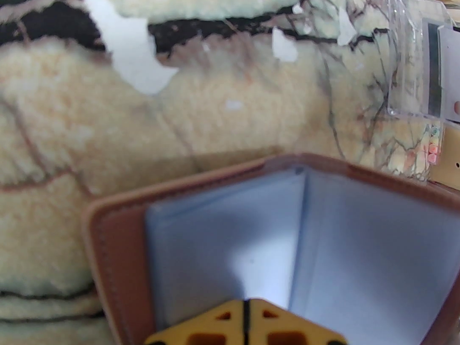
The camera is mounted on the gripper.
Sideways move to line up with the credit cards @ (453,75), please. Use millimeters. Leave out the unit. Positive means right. +192
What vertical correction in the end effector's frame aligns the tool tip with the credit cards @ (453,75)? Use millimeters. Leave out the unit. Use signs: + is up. +73
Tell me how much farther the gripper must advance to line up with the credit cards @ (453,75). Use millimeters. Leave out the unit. 131
